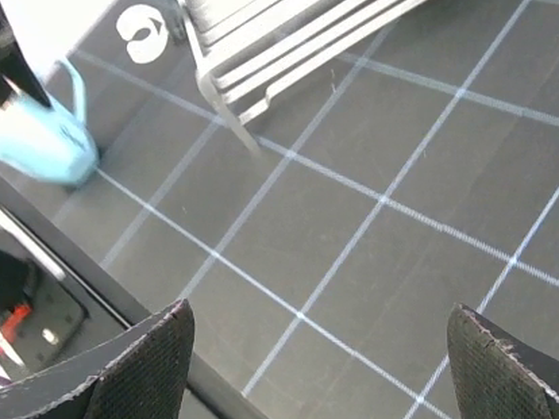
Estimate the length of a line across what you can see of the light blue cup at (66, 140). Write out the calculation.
Real size ≈ 10.0 cm
Endpoints: (16, 98), (96, 165)
Apparent size = √((96 - 16)² + (165 - 98)²) = 104 px
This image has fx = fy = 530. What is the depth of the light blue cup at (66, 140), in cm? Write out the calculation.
Depth = focal length · real size / apparent size = 530 · 10.0 / 104 = 51.0 cm
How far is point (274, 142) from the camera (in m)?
0.474
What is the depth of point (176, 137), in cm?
53.1
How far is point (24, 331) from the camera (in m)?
0.483
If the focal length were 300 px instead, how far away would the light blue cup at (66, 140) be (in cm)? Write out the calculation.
Depth = focal length · real size / apparent size = 300 · 10.0 / 104 = 28.8 cm
